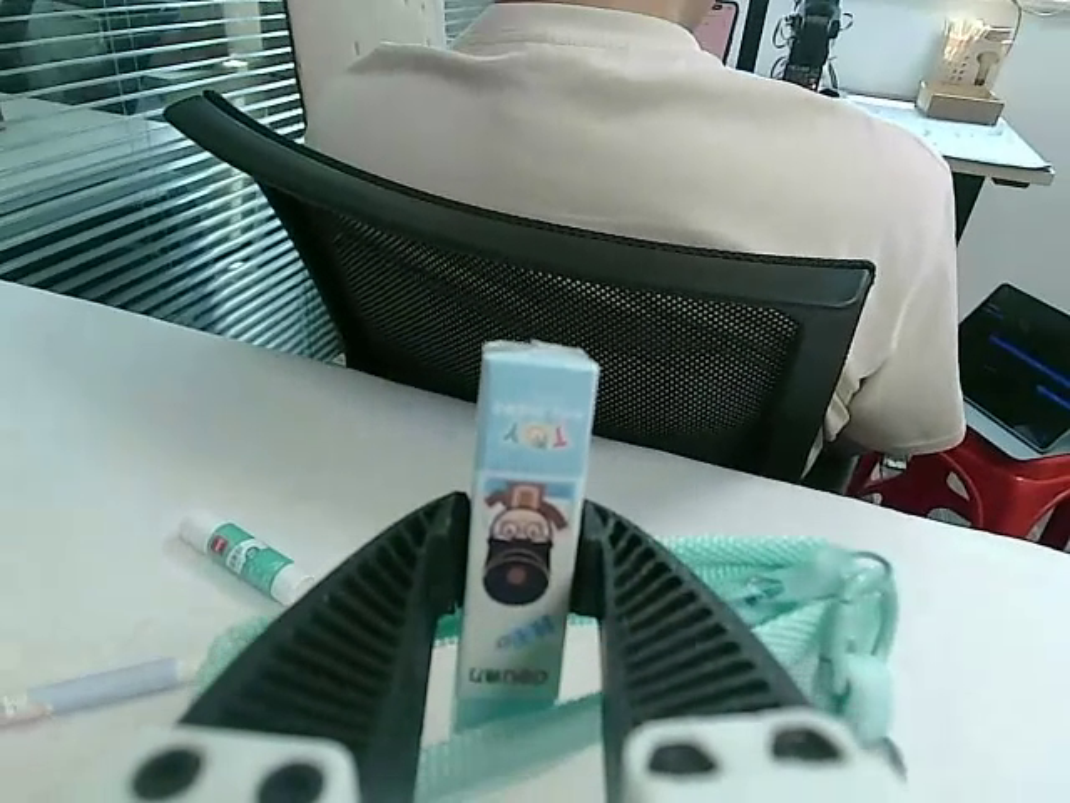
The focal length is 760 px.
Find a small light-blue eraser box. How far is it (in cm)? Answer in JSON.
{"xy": [527, 519], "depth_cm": 12.6}
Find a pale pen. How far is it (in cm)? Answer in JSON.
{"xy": [91, 686], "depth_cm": 31.7}
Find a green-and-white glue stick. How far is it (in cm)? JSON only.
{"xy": [243, 556], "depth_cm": 37.5}
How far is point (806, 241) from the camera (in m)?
0.417
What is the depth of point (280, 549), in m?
0.401
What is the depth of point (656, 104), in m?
0.415
